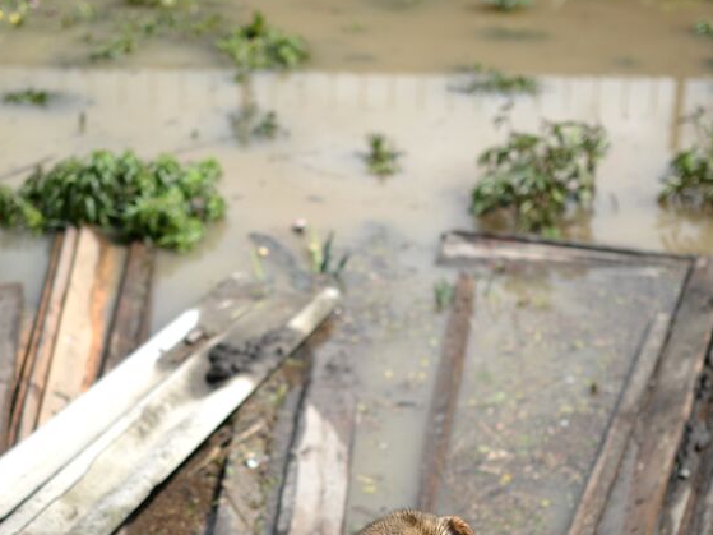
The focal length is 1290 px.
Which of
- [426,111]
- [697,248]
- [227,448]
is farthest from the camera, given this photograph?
[426,111]

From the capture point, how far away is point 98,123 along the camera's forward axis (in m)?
8.15

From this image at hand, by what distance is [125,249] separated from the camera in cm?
666

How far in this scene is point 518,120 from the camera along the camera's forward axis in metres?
8.51

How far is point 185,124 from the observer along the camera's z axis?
8.22 metres

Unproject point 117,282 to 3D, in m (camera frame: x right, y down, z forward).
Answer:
(-1.18, 0.08, 6.34)

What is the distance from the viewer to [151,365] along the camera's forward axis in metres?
5.38

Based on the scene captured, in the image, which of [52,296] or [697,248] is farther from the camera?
[697,248]

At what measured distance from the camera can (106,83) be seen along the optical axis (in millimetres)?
8746

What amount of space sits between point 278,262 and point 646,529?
2.68 metres

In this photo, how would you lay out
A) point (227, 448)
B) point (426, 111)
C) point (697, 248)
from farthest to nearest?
point (426, 111), point (697, 248), point (227, 448)

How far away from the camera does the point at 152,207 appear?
6.64 metres

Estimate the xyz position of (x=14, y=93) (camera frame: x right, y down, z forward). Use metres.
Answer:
(-2.25, -1.14, 8.47)

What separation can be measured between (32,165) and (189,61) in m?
1.98

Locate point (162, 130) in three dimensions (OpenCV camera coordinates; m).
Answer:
(-1.22, -0.85, 8.12)

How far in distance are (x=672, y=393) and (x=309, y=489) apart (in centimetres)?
166

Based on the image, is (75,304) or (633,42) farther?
(633,42)

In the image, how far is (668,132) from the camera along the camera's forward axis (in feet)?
27.9

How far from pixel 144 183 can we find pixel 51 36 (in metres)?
3.23

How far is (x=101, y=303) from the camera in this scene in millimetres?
6096

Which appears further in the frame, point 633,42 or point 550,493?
point 633,42

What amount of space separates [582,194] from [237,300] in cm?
242

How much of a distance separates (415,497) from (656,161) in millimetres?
3739
